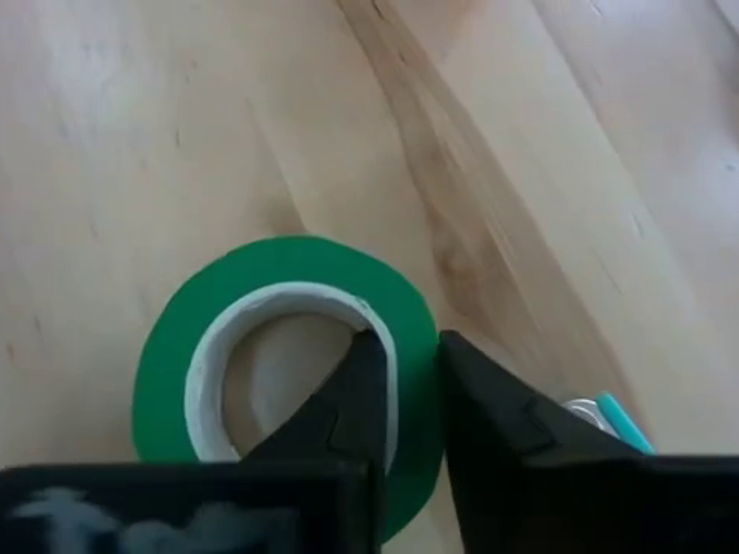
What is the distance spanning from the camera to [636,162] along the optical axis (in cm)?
14.1

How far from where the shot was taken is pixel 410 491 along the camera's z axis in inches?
3.75

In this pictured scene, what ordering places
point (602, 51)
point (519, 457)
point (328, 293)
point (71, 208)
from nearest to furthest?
point (519, 457)
point (328, 293)
point (71, 208)
point (602, 51)

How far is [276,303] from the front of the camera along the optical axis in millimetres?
110

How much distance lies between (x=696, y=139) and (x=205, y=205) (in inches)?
5.52

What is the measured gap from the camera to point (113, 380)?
0.118m

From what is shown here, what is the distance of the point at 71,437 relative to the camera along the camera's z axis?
115 millimetres

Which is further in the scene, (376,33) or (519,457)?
(376,33)

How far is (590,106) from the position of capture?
144 millimetres

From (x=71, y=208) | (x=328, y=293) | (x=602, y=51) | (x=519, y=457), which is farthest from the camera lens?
(x=602, y=51)

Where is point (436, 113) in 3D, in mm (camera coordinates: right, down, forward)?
(19, -46, 140)

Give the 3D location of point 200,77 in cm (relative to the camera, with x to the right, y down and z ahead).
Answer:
(-4.6, -5.4, 13.6)

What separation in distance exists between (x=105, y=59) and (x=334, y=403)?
120 mm

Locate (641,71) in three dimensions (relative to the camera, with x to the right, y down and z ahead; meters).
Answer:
(0.081, -0.061, 0.148)

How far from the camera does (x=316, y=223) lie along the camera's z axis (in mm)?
130

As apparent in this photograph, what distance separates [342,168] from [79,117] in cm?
7.0

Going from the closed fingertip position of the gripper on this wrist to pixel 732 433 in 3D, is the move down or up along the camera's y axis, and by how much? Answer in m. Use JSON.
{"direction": "down", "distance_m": 0.023}

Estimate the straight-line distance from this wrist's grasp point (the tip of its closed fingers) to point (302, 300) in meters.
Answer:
0.029

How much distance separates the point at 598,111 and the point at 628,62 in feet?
0.067

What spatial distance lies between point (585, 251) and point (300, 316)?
7.8 cm

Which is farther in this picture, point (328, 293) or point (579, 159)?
point (579, 159)

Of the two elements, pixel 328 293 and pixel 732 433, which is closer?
pixel 328 293

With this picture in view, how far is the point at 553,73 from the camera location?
14.5cm

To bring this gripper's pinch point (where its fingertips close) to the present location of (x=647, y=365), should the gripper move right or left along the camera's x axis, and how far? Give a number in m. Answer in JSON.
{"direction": "right", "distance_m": 0.062}

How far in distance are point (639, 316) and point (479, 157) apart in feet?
0.199

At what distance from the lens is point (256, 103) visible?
0.446 ft

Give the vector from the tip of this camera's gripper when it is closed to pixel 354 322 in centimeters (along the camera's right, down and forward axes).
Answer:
(-1.4, -0.8, 0.0)
